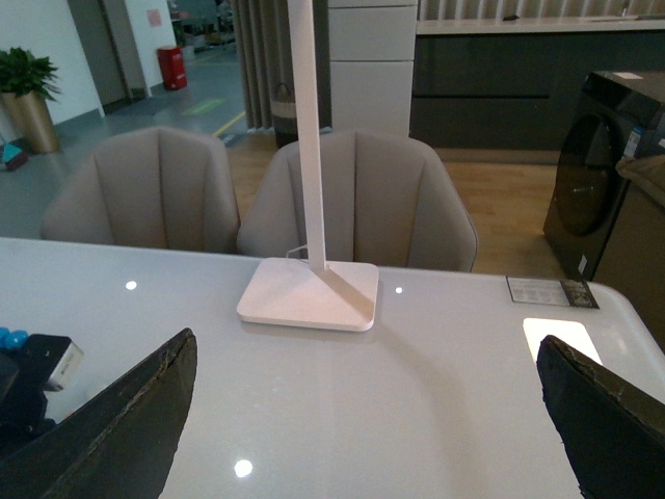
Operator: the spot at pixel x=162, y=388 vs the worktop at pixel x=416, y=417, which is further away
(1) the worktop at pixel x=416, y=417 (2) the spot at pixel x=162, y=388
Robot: 1
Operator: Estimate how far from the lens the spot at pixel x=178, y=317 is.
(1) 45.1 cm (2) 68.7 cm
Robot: 2
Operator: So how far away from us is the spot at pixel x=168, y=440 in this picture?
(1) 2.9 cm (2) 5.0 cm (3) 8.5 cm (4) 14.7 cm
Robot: 3
